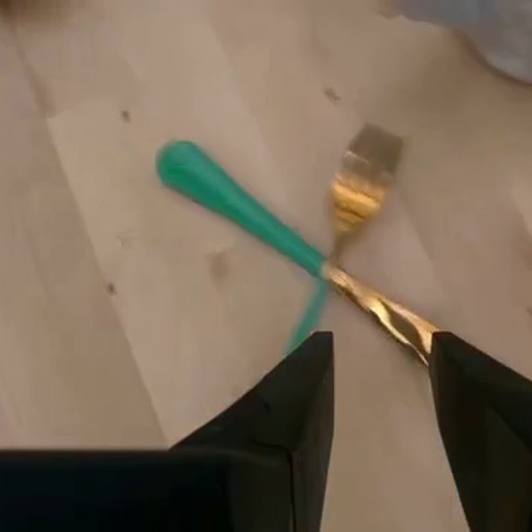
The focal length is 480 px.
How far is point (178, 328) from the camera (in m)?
0.218
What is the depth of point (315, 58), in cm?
23.5
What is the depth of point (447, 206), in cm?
22.2
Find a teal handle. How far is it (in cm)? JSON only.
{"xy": [191, 172], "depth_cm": 22.5}
